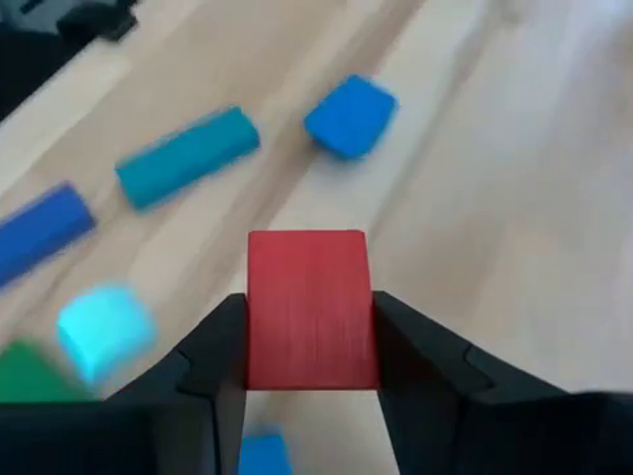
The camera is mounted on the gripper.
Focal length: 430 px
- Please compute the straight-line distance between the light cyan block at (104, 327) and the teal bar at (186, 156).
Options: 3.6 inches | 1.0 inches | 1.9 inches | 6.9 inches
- 3.6 inches
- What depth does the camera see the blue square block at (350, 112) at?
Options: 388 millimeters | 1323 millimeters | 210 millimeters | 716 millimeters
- 210 millimeters
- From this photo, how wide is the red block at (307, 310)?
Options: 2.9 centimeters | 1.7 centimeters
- 2.9 centimeters
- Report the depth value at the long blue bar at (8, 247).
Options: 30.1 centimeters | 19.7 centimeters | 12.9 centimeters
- 19.7 centimeters
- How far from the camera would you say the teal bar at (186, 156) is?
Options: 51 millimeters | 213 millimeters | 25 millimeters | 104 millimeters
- 213 millimeters
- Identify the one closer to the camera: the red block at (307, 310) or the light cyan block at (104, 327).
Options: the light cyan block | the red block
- the red block
